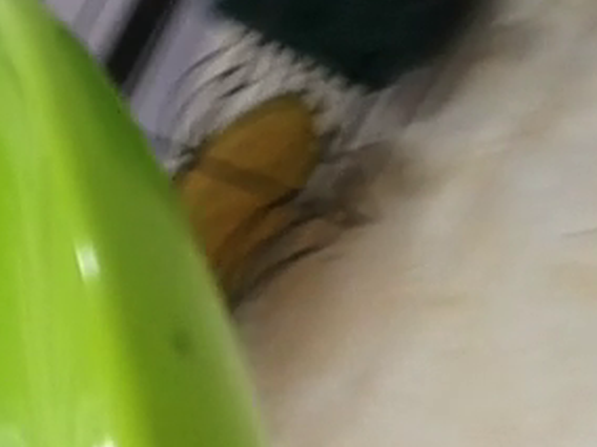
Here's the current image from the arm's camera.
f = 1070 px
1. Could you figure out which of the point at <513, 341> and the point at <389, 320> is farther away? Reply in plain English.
Probably the point at <389, 320>.
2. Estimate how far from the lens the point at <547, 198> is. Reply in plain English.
The point at <547, 198> sits about 0.375 m away.
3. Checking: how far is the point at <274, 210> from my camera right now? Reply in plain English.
Close to 0.516 m.
